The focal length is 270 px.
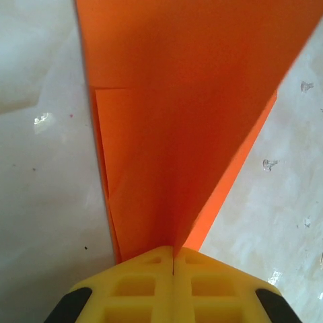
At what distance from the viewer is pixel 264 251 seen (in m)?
0.13

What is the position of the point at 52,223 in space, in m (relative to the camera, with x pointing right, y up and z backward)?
(-0.030, -0.017, -0.073)

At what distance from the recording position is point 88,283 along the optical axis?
0.220 feet

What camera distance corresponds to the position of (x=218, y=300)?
59 millimetres

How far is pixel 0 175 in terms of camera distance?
0.07 m

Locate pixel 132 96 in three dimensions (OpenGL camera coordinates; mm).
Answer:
(-9, 21, -85)

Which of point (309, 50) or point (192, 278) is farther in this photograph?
point (309, 50)

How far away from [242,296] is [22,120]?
6.8 centimetres

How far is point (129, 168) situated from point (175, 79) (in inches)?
1.42

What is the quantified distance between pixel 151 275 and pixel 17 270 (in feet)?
0.11

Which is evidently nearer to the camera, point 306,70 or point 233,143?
point 233,143

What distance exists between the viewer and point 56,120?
72 mm

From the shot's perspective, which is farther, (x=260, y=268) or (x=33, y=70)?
(x=260, y=268)

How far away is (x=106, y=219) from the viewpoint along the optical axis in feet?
0.27

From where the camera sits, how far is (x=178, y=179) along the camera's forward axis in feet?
0.32

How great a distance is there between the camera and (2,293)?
0.07m

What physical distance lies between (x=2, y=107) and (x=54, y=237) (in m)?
0.04
